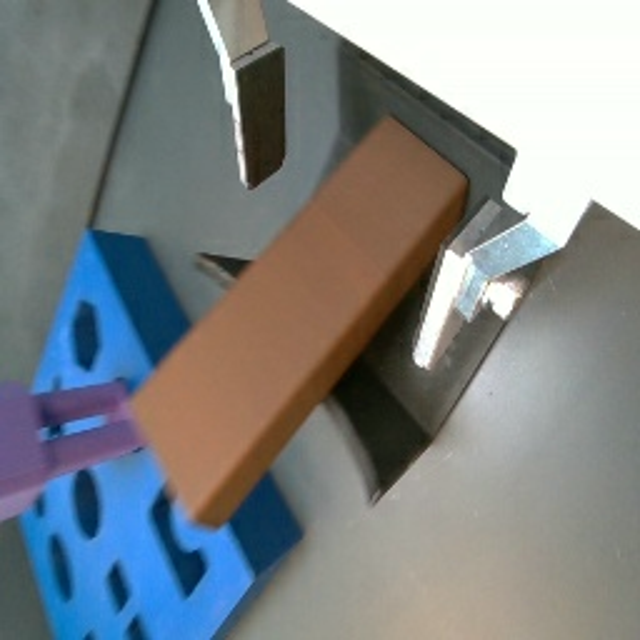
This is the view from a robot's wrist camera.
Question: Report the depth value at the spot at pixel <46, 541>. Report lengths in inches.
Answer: 13.4 inches

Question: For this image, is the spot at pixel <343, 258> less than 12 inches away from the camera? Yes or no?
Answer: yes

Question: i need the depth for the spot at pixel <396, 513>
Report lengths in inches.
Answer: 8.7 inches

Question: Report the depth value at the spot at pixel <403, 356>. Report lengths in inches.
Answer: 8.2 inches

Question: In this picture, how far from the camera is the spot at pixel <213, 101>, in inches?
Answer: 11.4 inches

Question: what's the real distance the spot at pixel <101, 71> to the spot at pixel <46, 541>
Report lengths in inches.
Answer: 12.1 inches

